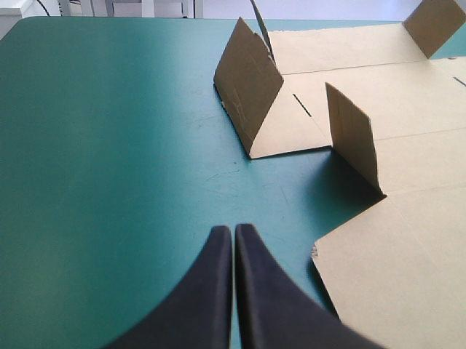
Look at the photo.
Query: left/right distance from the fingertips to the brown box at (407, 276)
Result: Probably 14.4 cm right.
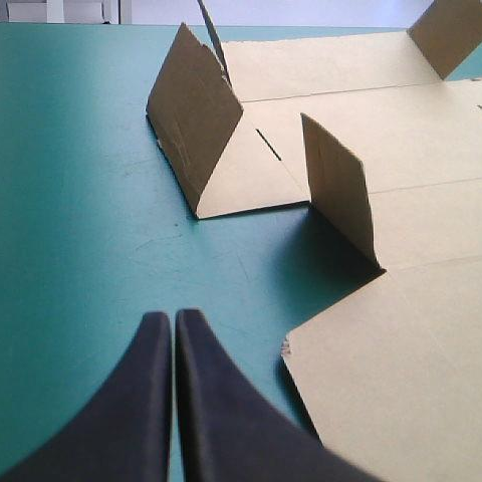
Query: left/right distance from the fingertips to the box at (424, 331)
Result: Probably 16.5 cm right.
